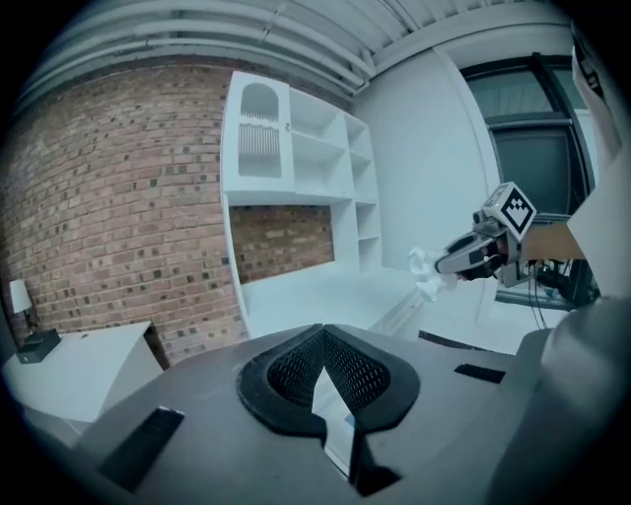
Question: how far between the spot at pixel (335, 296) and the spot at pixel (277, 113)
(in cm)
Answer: 93.0 cm.

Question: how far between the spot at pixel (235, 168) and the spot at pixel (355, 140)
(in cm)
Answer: 103.2 cm.

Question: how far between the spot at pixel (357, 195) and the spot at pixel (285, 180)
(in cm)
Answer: 70.7 cm.

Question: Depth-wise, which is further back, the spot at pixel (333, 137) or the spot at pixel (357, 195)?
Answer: The spot at pixel (357, 195).

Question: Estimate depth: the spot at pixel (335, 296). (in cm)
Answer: 70.1 cm.

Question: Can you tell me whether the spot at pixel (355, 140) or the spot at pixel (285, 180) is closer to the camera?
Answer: The spot at pixel (285, 180).

